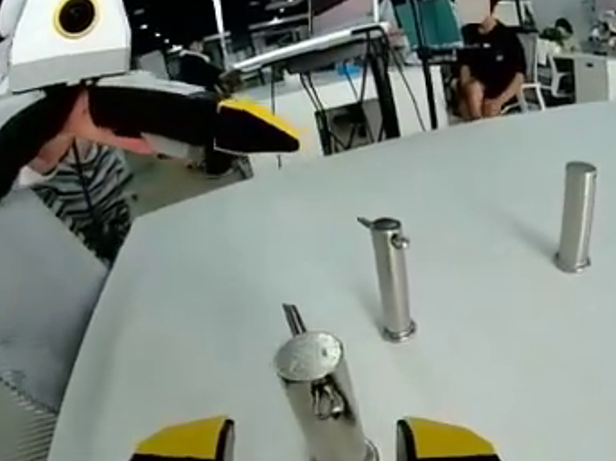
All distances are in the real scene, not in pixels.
As the crow flies, pixel column 246, row 115 to pixel column 604, row 286 is 222 mm.
Of pixel column 381, row 155 and pixel column 96, row 106, the more remote from the camera is pixel column 381, row 155.
The image puts pixel column 604, row 286 at a depth of 172 mm.
distance from pixel column 76, row 415 to pixel column 381, row 155 is roughly 443 mm
